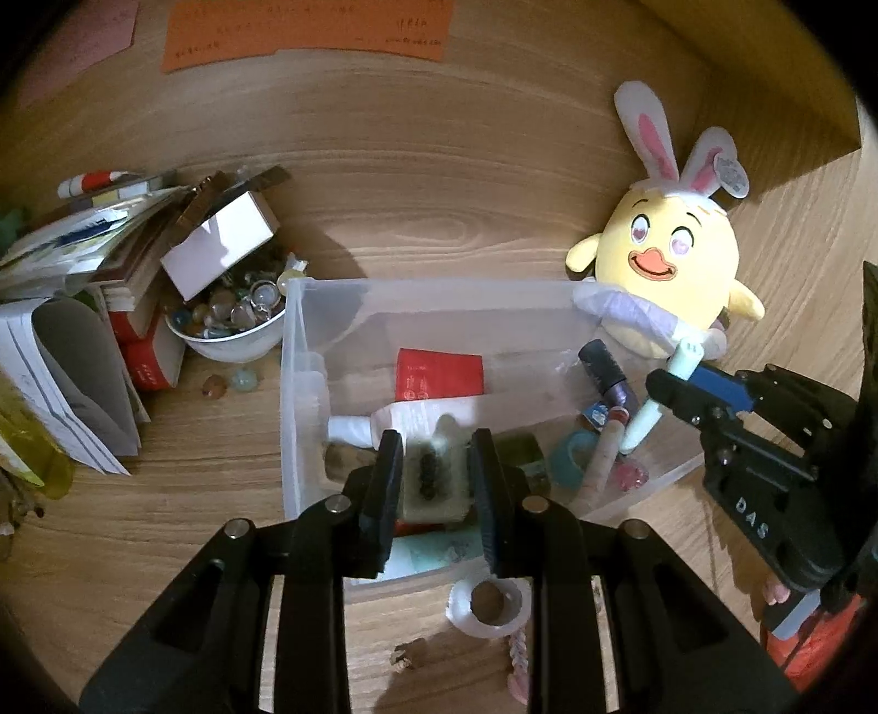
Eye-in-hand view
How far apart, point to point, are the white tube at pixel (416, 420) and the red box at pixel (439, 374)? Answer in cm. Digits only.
3.5

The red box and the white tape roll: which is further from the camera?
red box

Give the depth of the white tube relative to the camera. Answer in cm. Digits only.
18.8

